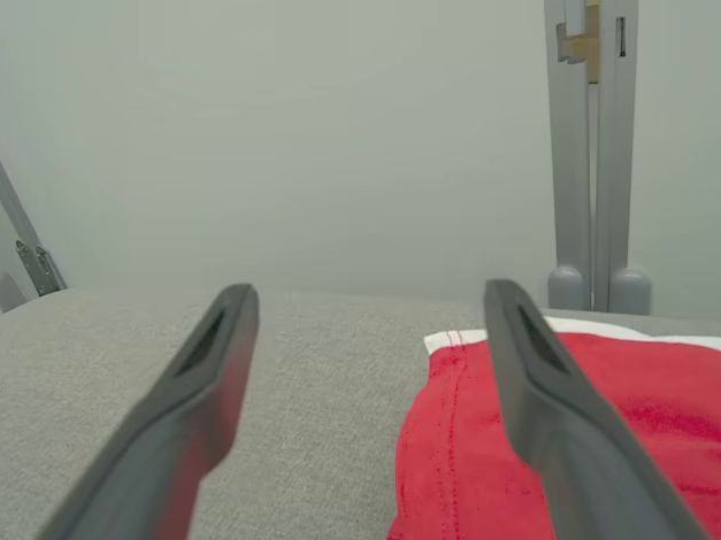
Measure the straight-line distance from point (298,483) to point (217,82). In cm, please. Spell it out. Fifty-nine centimetres.
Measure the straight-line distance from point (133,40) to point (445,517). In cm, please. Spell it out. Seventy-seven centimetres.
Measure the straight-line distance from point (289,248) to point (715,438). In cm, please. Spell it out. Sixty-seven centimetres.
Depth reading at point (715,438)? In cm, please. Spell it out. Twenty centimetres.
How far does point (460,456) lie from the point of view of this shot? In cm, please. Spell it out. Twenty-one centimetres.
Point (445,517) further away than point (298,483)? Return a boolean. False
